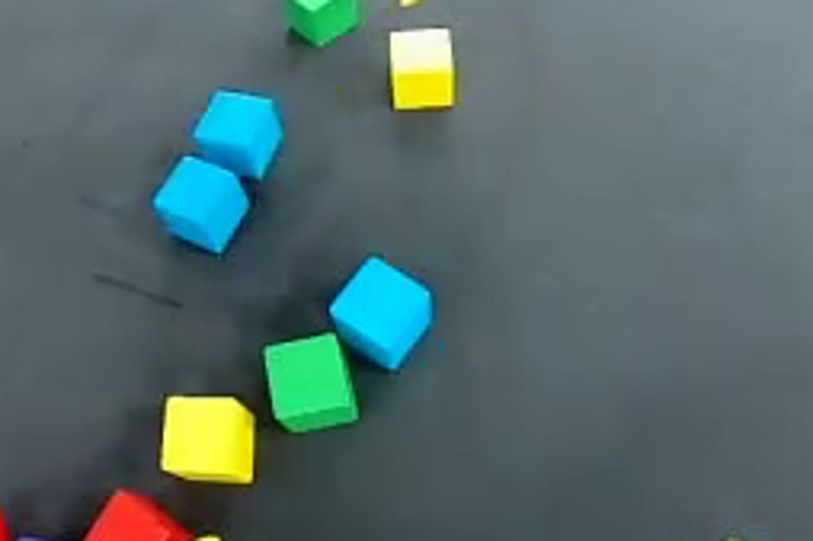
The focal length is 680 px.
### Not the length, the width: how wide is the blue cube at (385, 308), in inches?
roughly 1.4 inches

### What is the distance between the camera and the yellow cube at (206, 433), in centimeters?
roughly 24.5 centimeters

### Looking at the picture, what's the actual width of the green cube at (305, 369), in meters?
roughly 0.033 meters

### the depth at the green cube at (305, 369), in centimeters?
roughly 25.7 centimeters

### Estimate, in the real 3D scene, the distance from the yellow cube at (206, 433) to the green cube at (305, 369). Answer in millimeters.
roughly 47 millimeters

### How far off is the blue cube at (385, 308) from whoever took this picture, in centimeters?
roughly 26.7 centimeters

